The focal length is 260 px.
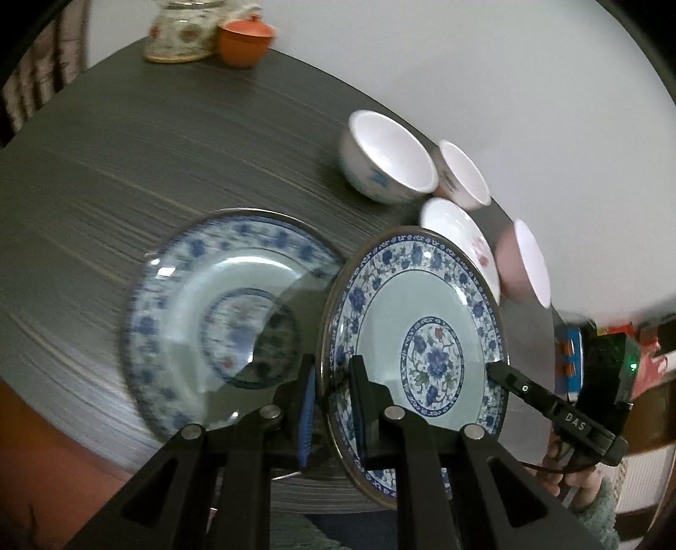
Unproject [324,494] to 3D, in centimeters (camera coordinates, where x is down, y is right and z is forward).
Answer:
(17.6, -0.7, 18.1)

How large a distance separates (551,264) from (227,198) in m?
0.94

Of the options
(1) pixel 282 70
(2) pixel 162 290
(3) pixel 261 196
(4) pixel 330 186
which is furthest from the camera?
(1) pixel 282 70

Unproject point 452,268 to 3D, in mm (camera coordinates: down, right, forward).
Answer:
(-20, 101, 206)

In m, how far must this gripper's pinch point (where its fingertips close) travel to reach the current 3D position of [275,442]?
0.07

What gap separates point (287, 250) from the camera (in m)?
0.23

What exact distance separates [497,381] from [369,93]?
0.54 m

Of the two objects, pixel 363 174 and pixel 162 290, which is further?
pixel 363 174

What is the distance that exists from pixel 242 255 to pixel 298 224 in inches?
2.36

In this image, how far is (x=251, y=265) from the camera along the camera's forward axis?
0.21 metres

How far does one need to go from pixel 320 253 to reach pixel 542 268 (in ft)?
1.50

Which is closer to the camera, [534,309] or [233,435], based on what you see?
[233,435]

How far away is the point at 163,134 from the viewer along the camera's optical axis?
21.4 centimetres

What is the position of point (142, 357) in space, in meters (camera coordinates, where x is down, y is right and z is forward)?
(0.046, -0.138, 0.150)

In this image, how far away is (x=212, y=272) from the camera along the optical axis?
0.627 feet

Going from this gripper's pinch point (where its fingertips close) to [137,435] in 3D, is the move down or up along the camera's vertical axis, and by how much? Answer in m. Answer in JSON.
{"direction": "down", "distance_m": 0.069}

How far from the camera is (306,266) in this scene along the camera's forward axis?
0.765 feet

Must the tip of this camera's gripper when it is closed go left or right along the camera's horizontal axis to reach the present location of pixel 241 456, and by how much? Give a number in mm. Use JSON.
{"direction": "left", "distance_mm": 24}

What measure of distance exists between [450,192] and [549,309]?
1.862 ft

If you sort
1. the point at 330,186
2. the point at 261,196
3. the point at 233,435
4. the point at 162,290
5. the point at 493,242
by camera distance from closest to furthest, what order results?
the point at 233,435, the point at 162,290, the point at 261,196, the point at 330,186, the point at 493,242

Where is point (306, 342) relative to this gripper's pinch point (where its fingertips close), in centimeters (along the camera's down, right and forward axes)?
(0.6, -2.1, 8.3)

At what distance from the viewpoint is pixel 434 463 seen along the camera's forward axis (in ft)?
0.18

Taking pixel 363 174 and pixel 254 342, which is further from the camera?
pixel 363 174

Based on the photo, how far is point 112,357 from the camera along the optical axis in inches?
5.55

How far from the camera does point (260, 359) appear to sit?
19.2 centimetres

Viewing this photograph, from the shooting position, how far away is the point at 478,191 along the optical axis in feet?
1.31

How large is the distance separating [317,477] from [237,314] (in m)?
0.15
